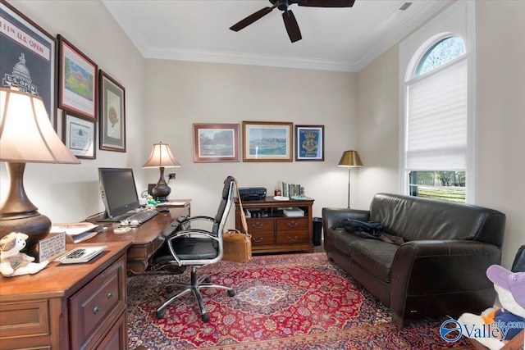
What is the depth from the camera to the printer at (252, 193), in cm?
316.6
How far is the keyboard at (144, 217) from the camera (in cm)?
190.3
